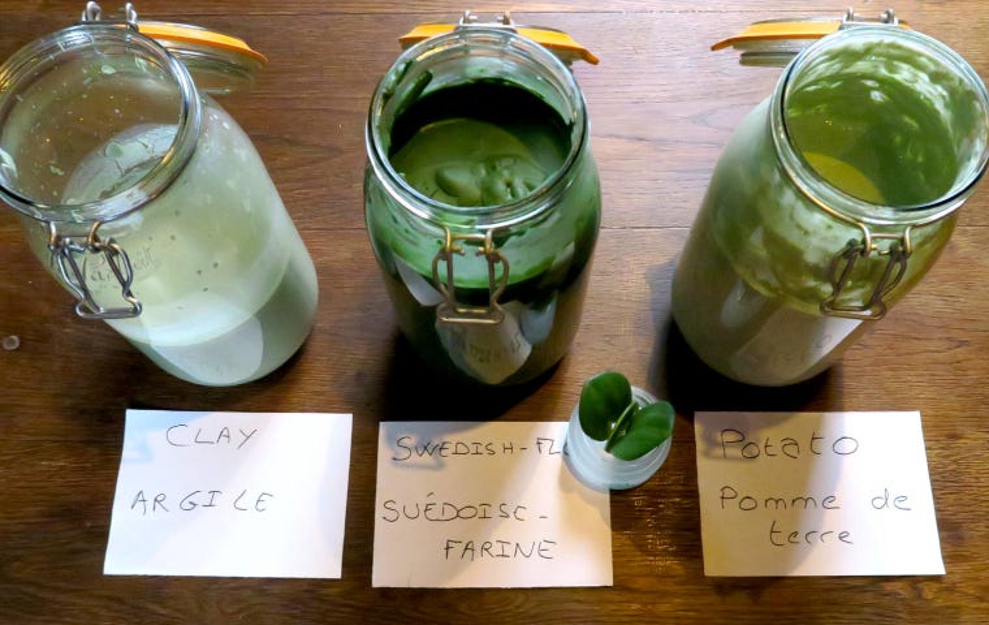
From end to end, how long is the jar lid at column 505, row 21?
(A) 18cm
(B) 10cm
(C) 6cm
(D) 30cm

B

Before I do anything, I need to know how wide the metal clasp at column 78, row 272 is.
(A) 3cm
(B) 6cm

A

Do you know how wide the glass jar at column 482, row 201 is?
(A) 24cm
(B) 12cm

B

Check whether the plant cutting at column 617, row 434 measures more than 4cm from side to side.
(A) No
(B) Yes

B

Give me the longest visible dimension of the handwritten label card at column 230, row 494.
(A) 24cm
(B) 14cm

B

